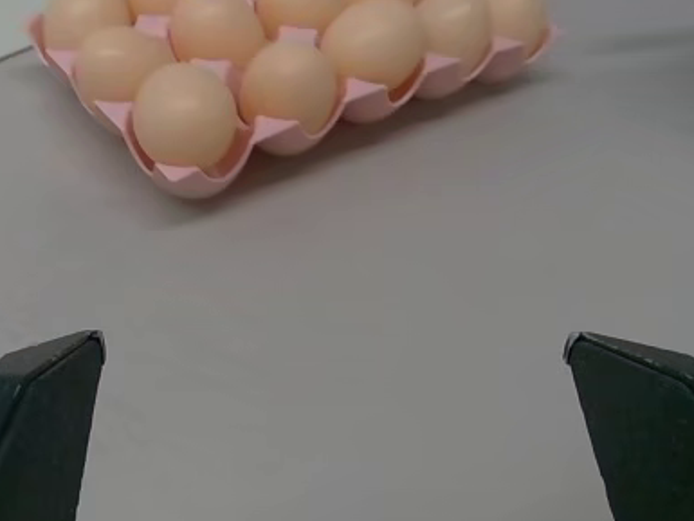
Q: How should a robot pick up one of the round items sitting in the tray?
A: Close the jaws slowly and grip it gently, as it looks like an egg and could crack.
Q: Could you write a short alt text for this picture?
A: A pink tray of pale brown eggs rests on a plain grey surface, with two dark gripper jaws in the foreground.
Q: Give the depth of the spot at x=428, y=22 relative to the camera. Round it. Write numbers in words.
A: thirty-two centimetres
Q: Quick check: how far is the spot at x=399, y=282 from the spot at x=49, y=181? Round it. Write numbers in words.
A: fourteen centimetres
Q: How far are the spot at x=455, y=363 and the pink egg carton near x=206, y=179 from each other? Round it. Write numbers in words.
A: eleven centimetres
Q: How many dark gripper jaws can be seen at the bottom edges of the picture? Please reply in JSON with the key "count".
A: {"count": 2}
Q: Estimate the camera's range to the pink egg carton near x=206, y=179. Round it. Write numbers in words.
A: twenty-six centimetres
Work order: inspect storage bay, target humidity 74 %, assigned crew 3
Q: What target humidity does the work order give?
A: The work order gives a target humidity of 74 %.
